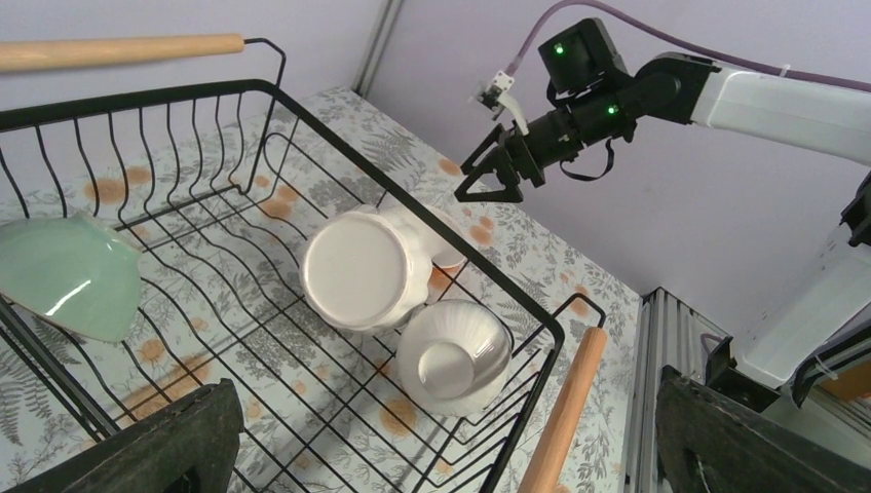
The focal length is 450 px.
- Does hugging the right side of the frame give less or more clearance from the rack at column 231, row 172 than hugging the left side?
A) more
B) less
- A)
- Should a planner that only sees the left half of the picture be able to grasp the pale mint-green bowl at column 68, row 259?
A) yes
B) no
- A)
